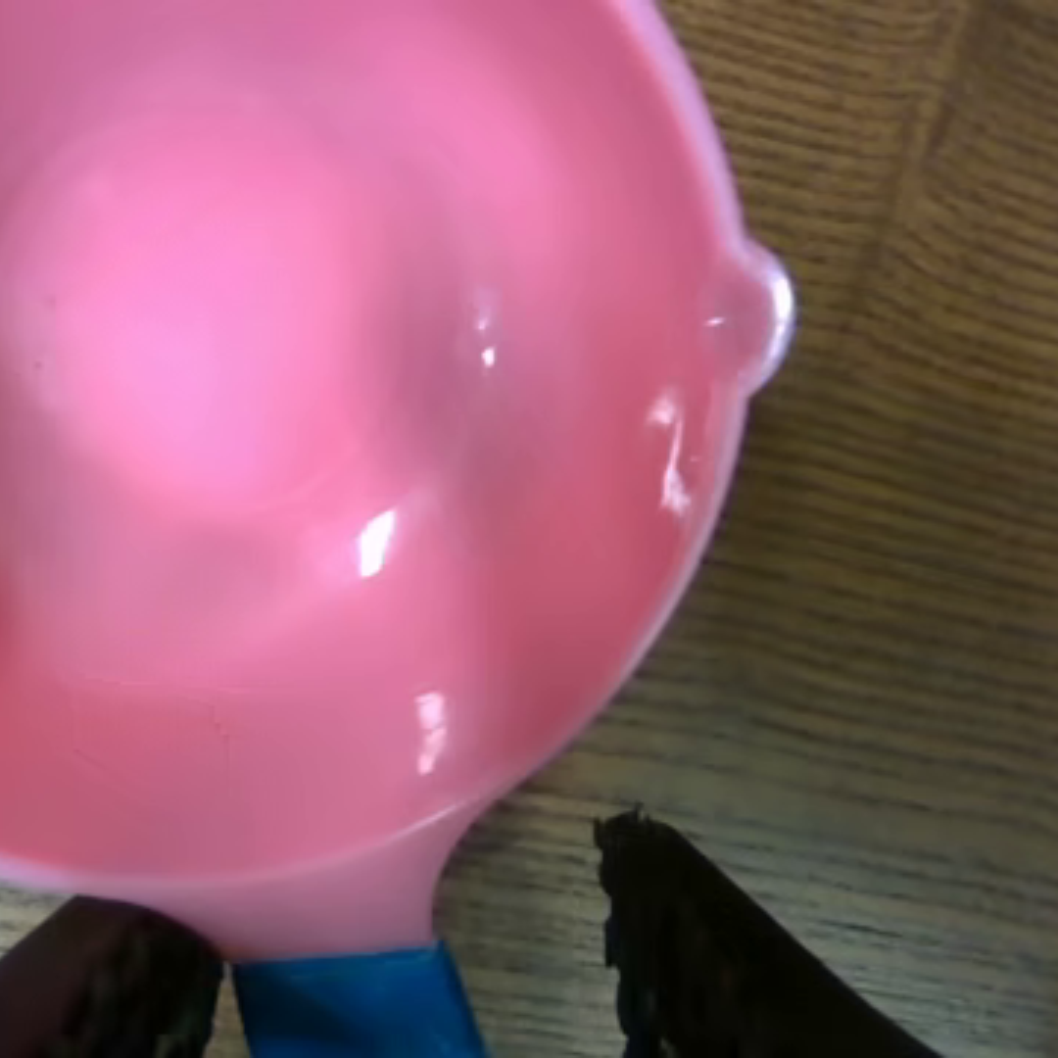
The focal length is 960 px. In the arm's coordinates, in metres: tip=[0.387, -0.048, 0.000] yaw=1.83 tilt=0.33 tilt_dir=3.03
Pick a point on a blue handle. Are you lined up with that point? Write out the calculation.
Blue handle: at (351, 1009)
Going straight down, the gripper lands at: (424, 870)
Error right in the picture ≈ -0.008 m
Error up in the picture ≈ -0.004 m
Picture right, in the arm's axes = (cos(yaw), sin(yaw)) = (cos(1.83), sin(1.83)) = (-0.256, 0.967)
Picture up, in the arm's axes = (-sin(yaw), cos(yaw)) = (-0.967, -0.256)
Move = error right · picture right + error up · picture up = -0.008 · (-0.256, 0.967) + (-0.004) · (-0.967, -0.256) = (0.006, -0.007) m
Target = tip + move = (0.387, -0.048) + (0.006, -0.007) = (0.393, -0.055) m
Distance to move = √(0.006² + (-0.007)²) = 0.009 m
Lined up (within 0.02 m)? 0.009 < 0.02, so yes
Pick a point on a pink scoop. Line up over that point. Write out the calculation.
Pink scoop: at (110, 412)
Going straight down, the gripper lands at: (424, 870)
Error right in the picture ≈ -0.029 m
Error up in the picture ≈ 0.045 m
Picture right, in the arm's axes = (cos(yaw), sin(yaw)) = (cos(1.83), sin(1.83)) = (-0.256, 0.967)
Picture up, in the arm's axes = (-sin(yaw), cos(yaw)) = (-0.967, -0.256)
Move = error right · picture right + error up · picture up = -0.029 · (-0.256, 0.967) + 0.045 · (-0.967, -0.256) = (-0.036, -0.040) m
Target = tip + move = (0.387, -0.048) + (-0.036, -0.040) = (0.351, -0.088) m
Distance to move = √((-0.036)² + (-0.040)²) = 0.054 m
Already lined up (within 0.02 m)? 0.054 ≥ 0.02, so no
